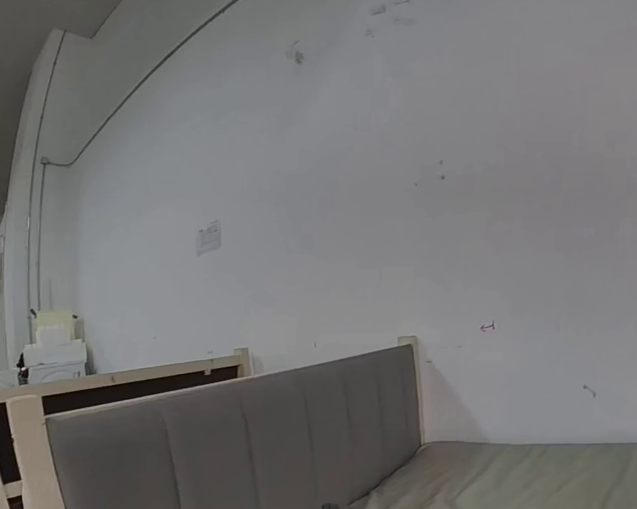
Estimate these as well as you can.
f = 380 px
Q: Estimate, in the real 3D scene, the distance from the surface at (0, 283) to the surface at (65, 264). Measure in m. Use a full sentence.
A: The segment joining the surface at (0, 283) and the surface at (65, 264) has a length of 0.92 meters.
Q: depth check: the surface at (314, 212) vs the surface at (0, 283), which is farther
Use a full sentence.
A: Of the two, the surface at (314, 212) and the surface at (0, 283), the farther is the surface at (0, 283).
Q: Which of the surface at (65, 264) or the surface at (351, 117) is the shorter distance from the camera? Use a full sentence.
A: Checking the surface at (65, 264) against the surface at (351, 117), the one with less depth is the surface at (351, 117).
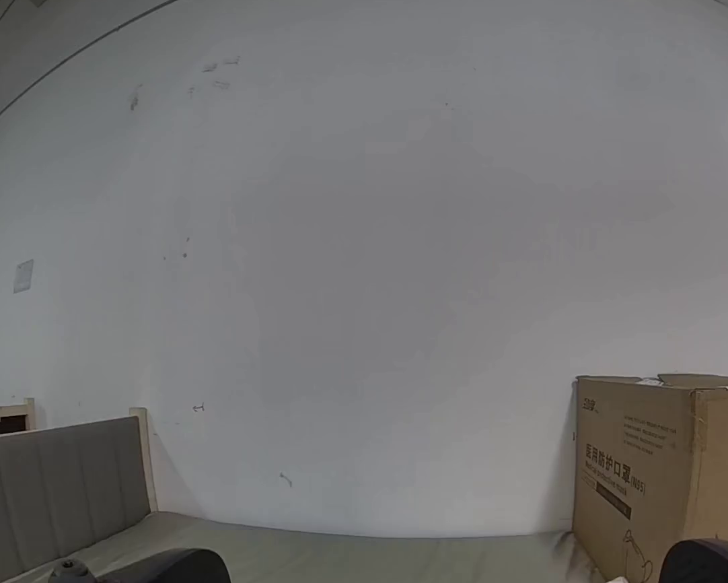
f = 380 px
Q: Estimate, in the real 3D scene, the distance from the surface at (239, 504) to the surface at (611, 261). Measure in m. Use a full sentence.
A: The segment joining the surface at (239, 504) and the surface at (611, 261) has a length of 1.48 meters.
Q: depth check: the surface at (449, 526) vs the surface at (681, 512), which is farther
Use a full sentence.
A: Of the two, the surface at (449, 526) and the surface at (681, 512), the farther is the surface at (449, 526).
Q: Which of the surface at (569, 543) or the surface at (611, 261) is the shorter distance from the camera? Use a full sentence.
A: Checking the surface at (569, 543) against the surface at (611, 261), the one with less depth is the surface at (569, 543).
